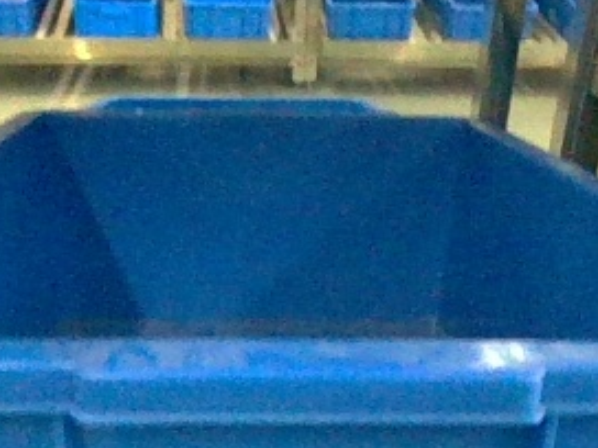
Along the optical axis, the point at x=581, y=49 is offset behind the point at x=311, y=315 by 288mm.
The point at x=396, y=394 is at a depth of 222mm.
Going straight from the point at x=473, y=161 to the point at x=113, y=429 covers 482mm.
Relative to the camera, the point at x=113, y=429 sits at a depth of 231mm.
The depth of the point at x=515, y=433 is 242mm.
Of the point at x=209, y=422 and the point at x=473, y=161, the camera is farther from the point at x=473, y=161.
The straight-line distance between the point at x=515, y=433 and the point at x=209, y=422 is 84mm.
